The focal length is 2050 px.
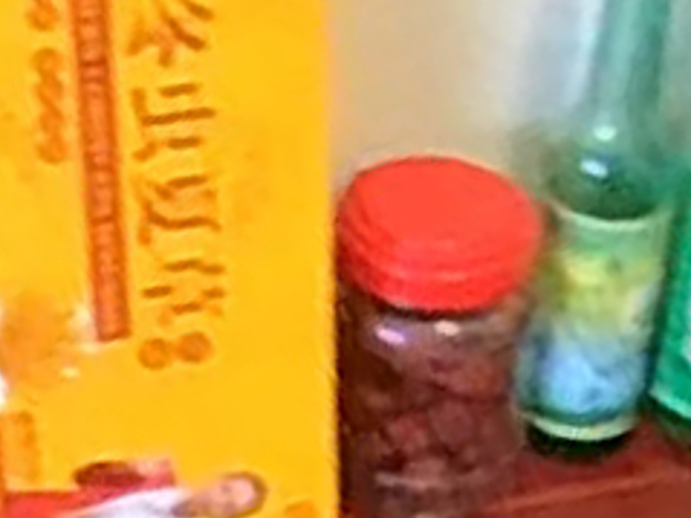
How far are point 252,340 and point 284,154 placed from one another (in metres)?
0.07

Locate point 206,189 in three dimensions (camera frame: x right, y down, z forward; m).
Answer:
(-0.044, -0.022, 0.657)

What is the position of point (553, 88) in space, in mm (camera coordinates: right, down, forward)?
(75, -62, 755)

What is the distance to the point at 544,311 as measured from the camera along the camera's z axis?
769 mm

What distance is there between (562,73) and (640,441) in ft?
0.54

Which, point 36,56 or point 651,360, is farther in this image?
point 651,360

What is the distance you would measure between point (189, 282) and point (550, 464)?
0.723 feet

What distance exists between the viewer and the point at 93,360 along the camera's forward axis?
672 mm

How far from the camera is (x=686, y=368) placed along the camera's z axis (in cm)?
80.9

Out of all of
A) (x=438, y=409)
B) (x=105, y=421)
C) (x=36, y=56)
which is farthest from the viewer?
(x=438, y=409)

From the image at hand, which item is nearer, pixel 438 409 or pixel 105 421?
pixel 105 421

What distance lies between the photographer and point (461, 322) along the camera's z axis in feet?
2.40

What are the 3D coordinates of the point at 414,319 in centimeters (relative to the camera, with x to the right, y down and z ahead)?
(2.4, 2.1, 72.9)

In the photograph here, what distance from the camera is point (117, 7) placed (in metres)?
0.62

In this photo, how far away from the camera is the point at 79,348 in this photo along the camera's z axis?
669mm

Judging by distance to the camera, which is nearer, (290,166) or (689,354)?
(290,166)

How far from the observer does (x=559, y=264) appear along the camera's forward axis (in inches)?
29.84

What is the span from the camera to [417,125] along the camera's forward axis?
2.524 ft

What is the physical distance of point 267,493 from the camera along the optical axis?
2.342 feet

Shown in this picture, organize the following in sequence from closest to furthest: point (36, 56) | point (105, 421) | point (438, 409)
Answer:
point (36, 56), point (105, 421), point (438, 409)

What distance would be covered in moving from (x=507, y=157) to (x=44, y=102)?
21.8cm

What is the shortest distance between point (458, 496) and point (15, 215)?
8.69 inches

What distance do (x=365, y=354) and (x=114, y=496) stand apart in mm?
111
